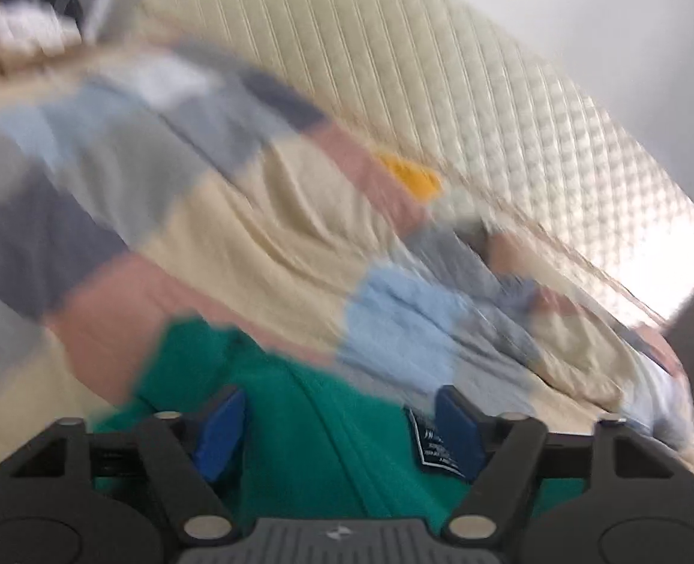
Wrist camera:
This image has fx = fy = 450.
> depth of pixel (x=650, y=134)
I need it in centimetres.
105.1
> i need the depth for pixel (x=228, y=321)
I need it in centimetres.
43.5
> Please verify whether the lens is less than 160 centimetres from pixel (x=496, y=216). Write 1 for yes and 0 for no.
1
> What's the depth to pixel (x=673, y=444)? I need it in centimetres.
77.8
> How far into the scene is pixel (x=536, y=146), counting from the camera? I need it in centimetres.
97.1
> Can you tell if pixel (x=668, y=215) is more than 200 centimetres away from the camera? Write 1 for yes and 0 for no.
0
